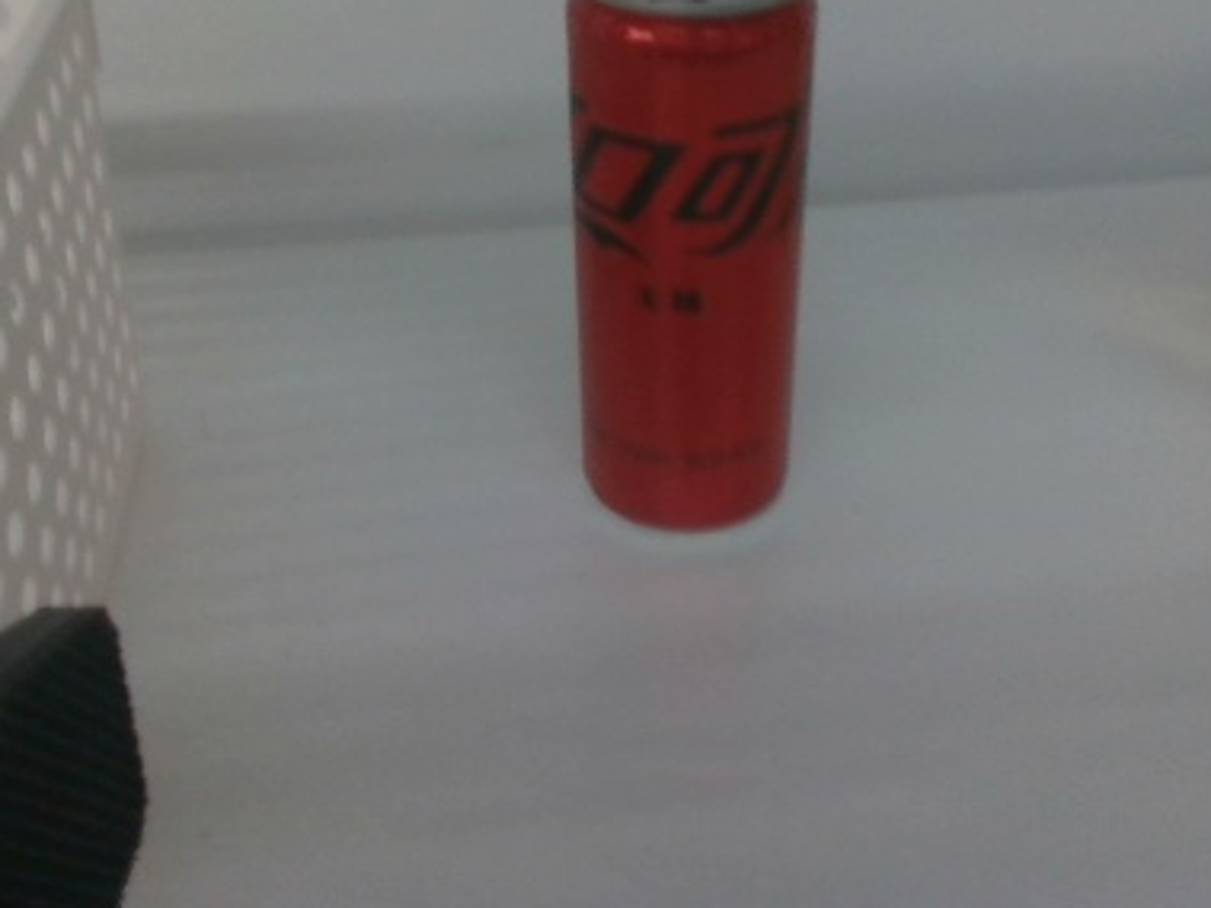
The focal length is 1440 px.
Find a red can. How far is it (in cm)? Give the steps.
Pixel: (694, 228)
Opposite edges: (575, 223), (798, 234)
Apparent span = √((798 − 575)² + (234 − 223)²) = 223 px
True span ≈ 5.2 cm
Distance = focal length × true span / apparent span = 1440 × 5.2 / 223 = 33.6 cm
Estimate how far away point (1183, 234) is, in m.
0.513
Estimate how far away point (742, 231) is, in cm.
32.5
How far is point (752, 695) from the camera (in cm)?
33.3
